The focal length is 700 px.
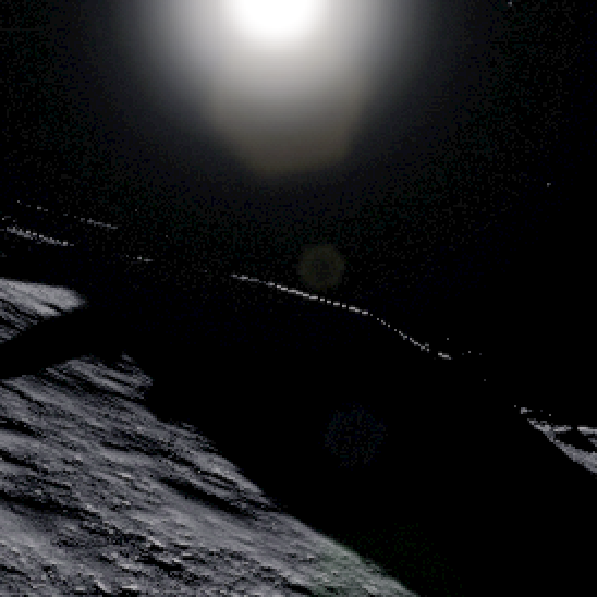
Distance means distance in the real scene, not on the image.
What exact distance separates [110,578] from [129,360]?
10.4m

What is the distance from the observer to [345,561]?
8.37 meters

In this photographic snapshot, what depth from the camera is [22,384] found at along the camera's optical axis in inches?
413

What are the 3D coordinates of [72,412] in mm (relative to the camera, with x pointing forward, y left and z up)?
(10074, 3196, -1689)

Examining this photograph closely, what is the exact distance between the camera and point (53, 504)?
6716 millimetres

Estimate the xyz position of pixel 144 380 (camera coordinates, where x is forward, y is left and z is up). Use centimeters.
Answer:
(1437, 310, -175)

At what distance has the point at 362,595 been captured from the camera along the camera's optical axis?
7.47 m

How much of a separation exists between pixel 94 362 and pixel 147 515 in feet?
23.6

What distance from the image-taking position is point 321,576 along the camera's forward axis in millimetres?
7566

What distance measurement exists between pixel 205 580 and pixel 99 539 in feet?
3.43

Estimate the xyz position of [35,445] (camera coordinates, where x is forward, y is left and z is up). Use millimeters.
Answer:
(8132, 3007, -1740)

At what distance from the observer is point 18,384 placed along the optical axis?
10.4m

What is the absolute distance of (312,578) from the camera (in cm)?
741

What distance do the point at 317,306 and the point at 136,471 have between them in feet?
73.1

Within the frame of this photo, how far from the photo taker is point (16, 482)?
689 cm

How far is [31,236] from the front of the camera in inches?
1445
